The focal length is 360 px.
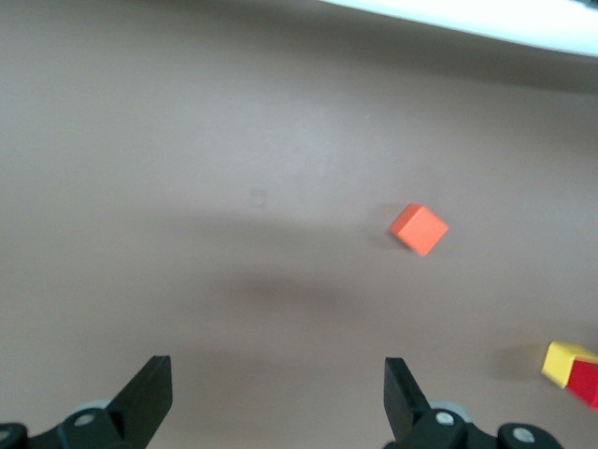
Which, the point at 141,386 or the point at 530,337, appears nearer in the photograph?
the point at 141,386

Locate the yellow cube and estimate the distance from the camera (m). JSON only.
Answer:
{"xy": [561, 360], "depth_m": 0.543}

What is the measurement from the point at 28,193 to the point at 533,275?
29.87 inches

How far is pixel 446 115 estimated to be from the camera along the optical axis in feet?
1.68

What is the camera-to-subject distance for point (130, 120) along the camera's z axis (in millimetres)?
502

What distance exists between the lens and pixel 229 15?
1.587ft

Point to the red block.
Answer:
(587, 383)

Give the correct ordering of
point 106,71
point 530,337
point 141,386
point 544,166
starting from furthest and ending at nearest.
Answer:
point 530,337
point 544,166
point 106,71
point 141,386

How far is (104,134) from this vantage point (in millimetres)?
504

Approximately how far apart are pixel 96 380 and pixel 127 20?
1.737 ft

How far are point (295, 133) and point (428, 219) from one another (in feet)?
0.71

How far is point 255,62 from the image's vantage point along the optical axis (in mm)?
494

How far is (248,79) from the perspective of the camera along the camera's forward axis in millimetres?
497

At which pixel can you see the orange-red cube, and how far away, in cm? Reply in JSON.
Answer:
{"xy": [418, 229], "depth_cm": 49.1}

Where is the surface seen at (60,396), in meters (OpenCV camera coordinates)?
(-0.379, 0.263, 0.563)

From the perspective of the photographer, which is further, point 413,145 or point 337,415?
point 337,415

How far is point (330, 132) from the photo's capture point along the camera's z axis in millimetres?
511

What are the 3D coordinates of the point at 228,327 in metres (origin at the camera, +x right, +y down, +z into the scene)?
(-0.112, 0.152, 0.553)

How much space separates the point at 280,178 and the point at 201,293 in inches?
8.23

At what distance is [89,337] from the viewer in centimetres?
55.0
